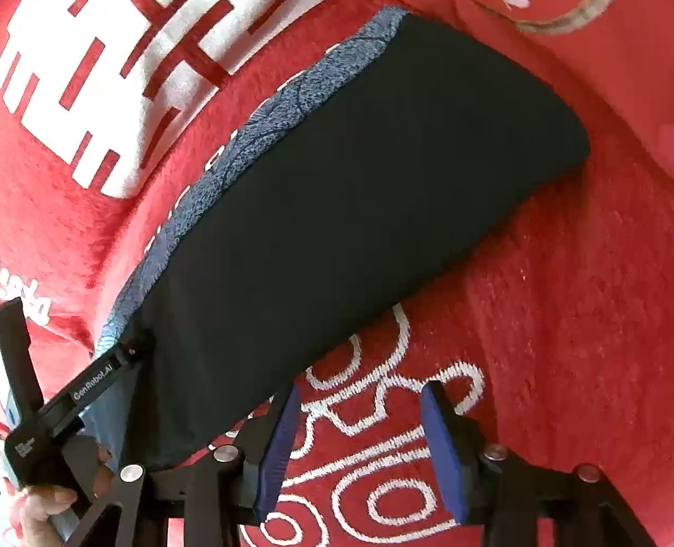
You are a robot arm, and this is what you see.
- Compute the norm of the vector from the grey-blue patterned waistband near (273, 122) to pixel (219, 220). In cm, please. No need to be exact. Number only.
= 7
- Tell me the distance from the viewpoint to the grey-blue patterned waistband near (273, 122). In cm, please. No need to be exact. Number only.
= 18
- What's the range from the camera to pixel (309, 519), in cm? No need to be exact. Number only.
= 14
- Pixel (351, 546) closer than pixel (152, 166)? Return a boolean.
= True
